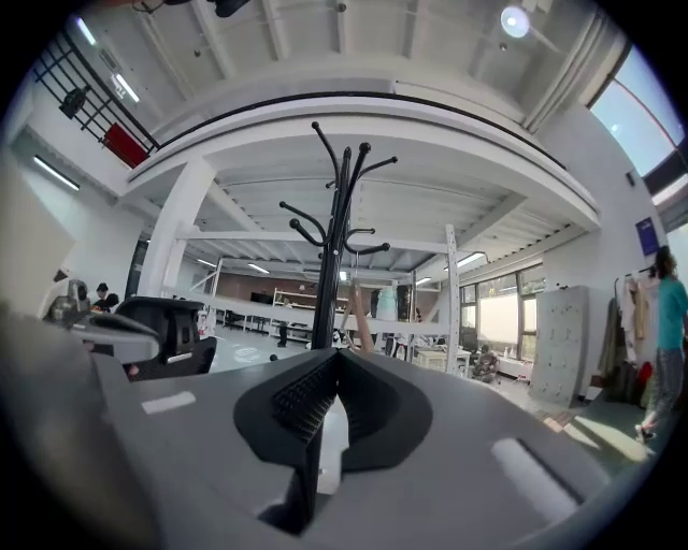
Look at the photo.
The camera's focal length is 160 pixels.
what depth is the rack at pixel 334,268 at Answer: About 0.387 meters.
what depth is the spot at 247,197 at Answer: About 2.035 meters.
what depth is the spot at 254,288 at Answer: About 4.867 meters.
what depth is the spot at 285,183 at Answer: About 1.755 meters.
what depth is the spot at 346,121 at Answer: About 0.933 meters.
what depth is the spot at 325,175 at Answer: About 1.628 meters.
